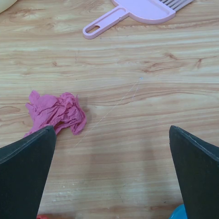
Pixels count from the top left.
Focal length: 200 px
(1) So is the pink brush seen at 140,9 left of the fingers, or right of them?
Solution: right
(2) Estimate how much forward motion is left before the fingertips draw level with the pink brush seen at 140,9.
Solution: 0.232 m
